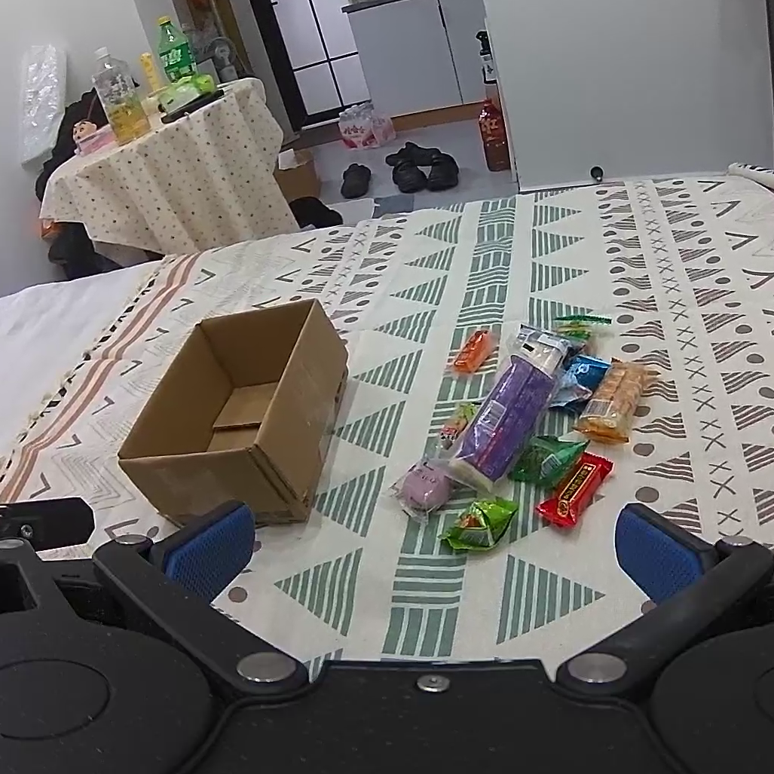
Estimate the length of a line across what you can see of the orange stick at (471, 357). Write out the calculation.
Actual span ≈ 5.5 cm
Edge pixels: (459, 374), (490, 332)
Apparent span = √((490 − 459)² + (374 − 332)²) = 52 px
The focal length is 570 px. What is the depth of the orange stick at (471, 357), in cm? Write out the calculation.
Depth = focal length × actual span / apparent span = 570 × 5.5 / 52 = 60.3 cm
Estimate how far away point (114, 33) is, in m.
1.50
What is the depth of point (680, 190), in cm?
74.6
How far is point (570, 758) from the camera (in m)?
0.04
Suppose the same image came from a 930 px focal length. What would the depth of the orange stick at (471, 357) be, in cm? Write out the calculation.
Depth = focal length × actual span / apparent span = 930 × 5.5 / 52 = 98.4 cm
